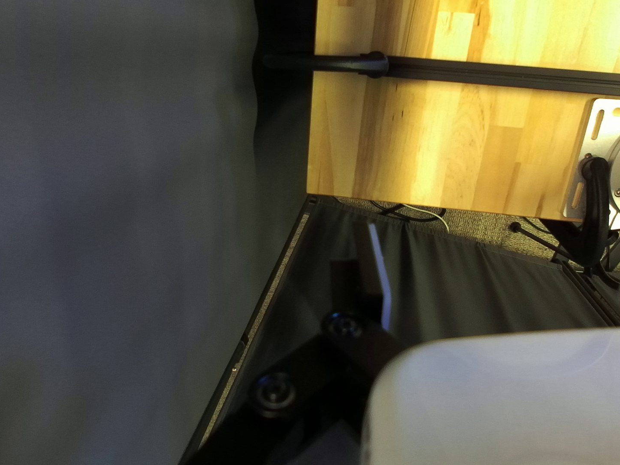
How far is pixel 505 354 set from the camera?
7.5 centimetres

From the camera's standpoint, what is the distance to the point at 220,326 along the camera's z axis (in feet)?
2.064

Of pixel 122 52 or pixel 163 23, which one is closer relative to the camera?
pixel 122 52

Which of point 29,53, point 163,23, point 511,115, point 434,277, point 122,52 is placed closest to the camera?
point 29,53

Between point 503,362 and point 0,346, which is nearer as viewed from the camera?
point 503,362

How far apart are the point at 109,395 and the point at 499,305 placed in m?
0.814

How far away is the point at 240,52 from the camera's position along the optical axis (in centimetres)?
56.0

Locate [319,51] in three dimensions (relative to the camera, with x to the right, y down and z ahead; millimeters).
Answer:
(10, -189, 479)

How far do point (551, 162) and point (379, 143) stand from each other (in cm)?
18.3

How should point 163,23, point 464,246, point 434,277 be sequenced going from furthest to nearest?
point 464,246
point 434,277
point 163,23

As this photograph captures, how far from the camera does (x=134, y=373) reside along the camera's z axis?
1.413ft

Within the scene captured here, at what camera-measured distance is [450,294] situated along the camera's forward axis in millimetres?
976

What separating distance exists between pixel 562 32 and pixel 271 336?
547 millimetres

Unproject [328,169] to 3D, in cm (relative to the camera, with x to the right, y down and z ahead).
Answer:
(2.1, -7.2, 52.5)

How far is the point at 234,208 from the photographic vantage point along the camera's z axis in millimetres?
613

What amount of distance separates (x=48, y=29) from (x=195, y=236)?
0.880 feet

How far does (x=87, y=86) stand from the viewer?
0.317 metres

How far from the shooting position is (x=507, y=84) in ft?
1.509

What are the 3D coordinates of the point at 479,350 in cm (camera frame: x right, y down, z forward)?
(2.8, 2.0, 7.5)

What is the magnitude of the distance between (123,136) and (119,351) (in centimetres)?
18.5

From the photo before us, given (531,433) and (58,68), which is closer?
(531,433)

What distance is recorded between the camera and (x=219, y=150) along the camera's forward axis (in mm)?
541

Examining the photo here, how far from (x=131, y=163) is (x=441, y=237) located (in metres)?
0.949
